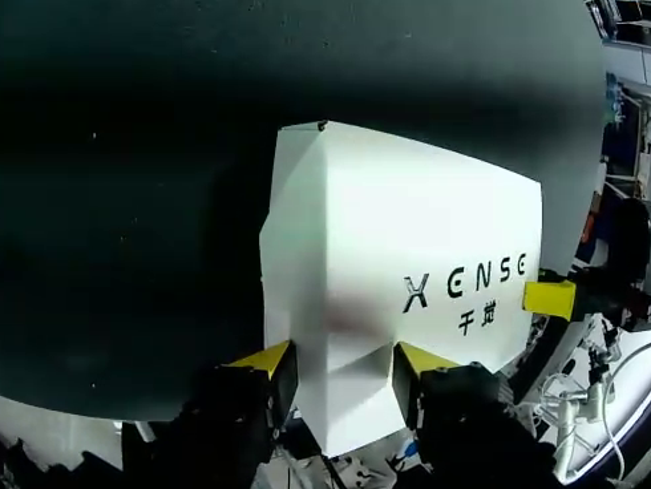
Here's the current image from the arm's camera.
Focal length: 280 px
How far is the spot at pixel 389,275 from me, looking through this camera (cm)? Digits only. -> 10.1
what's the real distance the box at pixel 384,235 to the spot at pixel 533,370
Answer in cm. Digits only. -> 137.9
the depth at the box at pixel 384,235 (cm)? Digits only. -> 9.8
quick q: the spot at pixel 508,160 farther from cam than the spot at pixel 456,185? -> yep
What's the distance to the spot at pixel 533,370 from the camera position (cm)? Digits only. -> 93.4
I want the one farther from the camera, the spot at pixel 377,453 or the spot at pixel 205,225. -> spot at pixel 377,453
